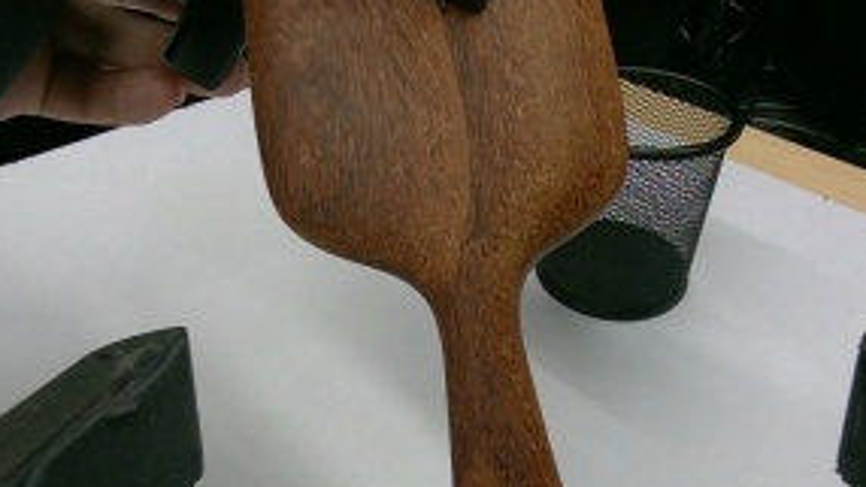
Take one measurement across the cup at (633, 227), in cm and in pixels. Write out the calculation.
True span ≈ 12.5 cm
Edges: (595, 315), (697, 82)
Span in the image = √((697 - 595)² + (315 - 82)²) = 254 px
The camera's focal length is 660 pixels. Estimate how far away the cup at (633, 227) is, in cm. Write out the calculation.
Depth = focal length × true span / span in the image = 660 × 12.5 / 254 = 32.5 cm
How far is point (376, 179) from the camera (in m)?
0.138
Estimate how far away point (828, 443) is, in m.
0.281
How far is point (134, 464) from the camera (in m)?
0.069
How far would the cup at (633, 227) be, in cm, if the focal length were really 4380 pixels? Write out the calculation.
Depth = focal length × true span / span in the image = 4380 × 12.5 / 254 = 215.6 cm
